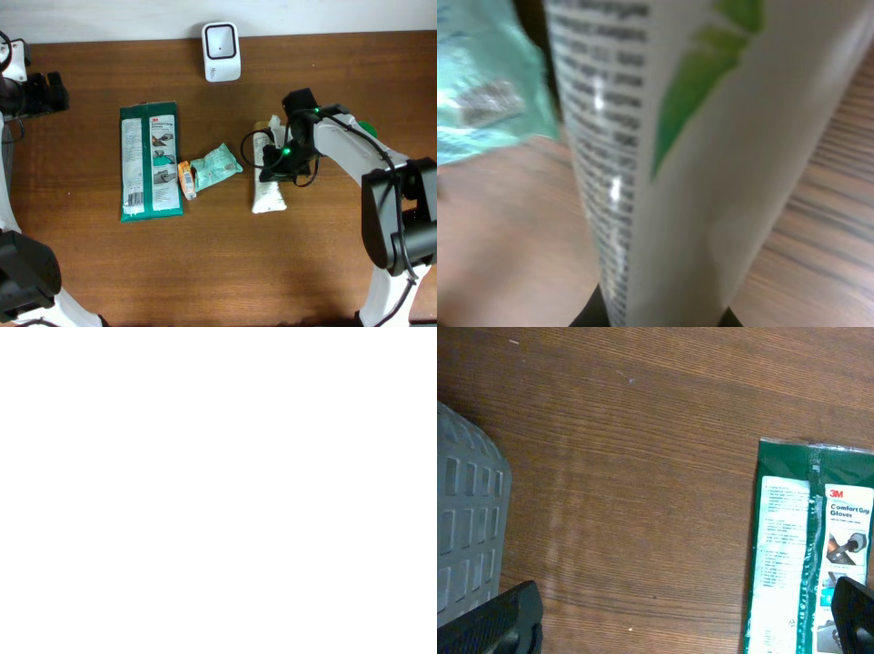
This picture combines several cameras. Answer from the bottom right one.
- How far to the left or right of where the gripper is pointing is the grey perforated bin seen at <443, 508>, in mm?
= left: 160
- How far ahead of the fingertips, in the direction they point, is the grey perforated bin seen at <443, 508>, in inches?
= 3.8
